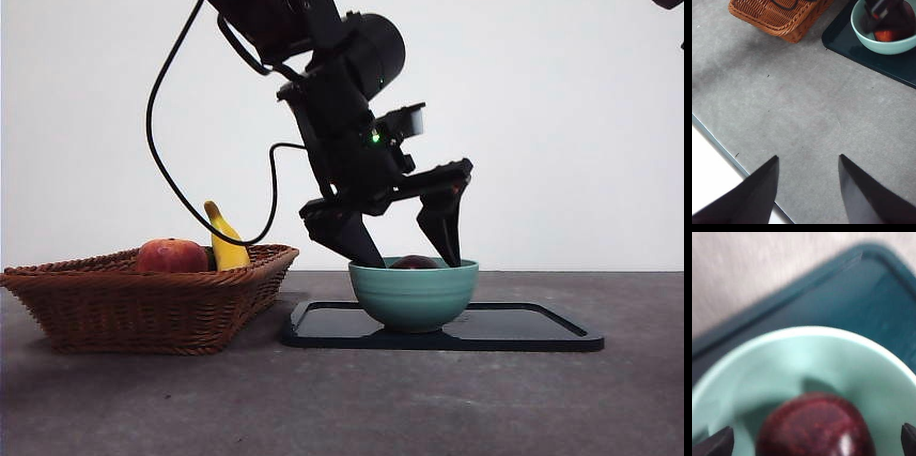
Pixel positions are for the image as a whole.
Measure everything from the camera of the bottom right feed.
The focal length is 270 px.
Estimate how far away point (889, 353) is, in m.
0.134
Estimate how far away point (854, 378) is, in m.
0.159
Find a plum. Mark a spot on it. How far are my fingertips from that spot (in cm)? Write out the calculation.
Where the fingertips would meet: pixel (820, 432), depth ≈ 12.3 cm
Plum: pixel (818, 451), depth ≈ 11.5 cm
Forward = object depth - fingertip depth = 11.5 - 12.3 = -0.8 cm
Right of the fingertips ≈ -0.1 cm
Down from the fingertips ≈ 0.6 cm
Distance = √(forward² + right² + down²) = √((-0.8)² + (-0.1)² + 0.6²) = 1.0 cm
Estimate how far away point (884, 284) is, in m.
0.211
